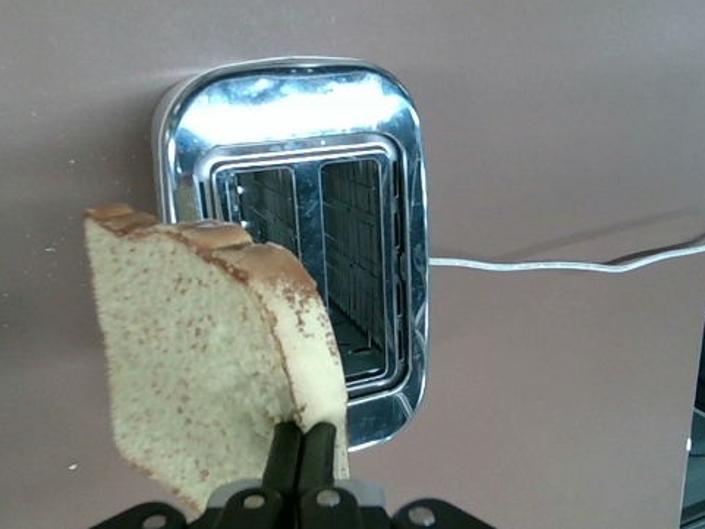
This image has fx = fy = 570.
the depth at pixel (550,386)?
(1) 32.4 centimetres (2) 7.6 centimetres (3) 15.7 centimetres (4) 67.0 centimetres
(4)
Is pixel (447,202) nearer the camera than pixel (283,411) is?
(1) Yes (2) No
(2)
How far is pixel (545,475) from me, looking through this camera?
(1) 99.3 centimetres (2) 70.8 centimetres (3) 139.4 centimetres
(2)
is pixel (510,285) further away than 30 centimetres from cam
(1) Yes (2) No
(1)
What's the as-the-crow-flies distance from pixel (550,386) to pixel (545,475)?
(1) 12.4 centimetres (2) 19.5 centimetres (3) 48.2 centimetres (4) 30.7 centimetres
(1)
